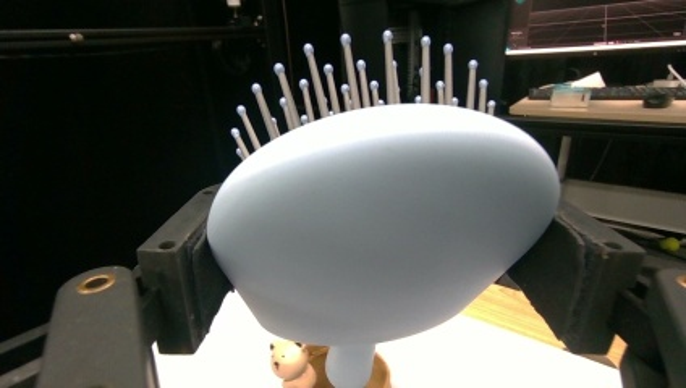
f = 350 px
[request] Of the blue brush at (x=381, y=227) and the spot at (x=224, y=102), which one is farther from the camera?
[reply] the spot at (x=224, y=102)
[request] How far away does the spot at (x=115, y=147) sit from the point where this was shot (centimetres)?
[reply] approx. 106.3 centimetres
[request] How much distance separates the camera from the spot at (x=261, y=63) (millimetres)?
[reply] approx. 1451 millimetres
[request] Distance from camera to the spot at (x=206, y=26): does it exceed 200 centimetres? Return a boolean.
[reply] false
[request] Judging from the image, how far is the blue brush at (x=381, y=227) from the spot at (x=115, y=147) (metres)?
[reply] approx. 1.226 metres
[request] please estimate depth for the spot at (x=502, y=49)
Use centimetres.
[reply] approx. 135.3 centimetres
